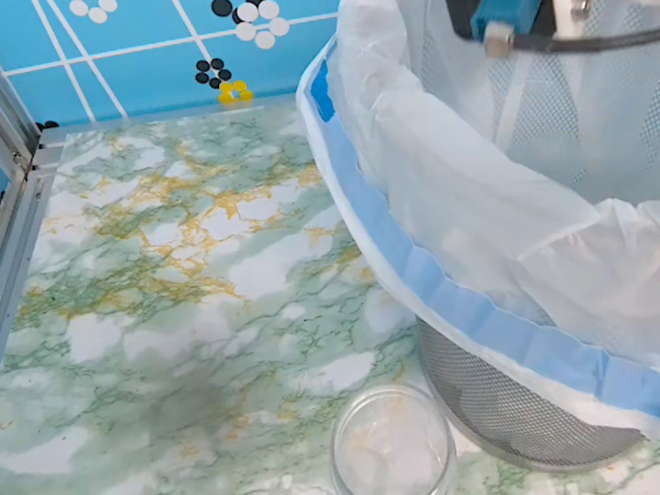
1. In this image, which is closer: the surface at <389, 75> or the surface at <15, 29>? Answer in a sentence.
From the camera's viewpoint, the closer of the surface at <389, 75> and the surface at <15, 29> is the surface at <389, 75>.
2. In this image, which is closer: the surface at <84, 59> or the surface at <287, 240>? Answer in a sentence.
From the camera's viewpoint, the closer of the surface at <84, 59> and the surface at <287, 240> is the surface at <287, 240>.
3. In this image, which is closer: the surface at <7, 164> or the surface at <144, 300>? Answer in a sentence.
From the camera's viewpoint, the closer of the surface at <7, 164> and the surface at <144, 300> is the surface at <144, 300>.
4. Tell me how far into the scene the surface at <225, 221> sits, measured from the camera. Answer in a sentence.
The estimated depth of the surface at <225, 221> from the camera is 566 millimeters.
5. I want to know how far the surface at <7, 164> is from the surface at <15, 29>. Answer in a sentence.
The segment joining the surface at <7, 164> and the surface at <15, 29> has a length of 132 millimeters.
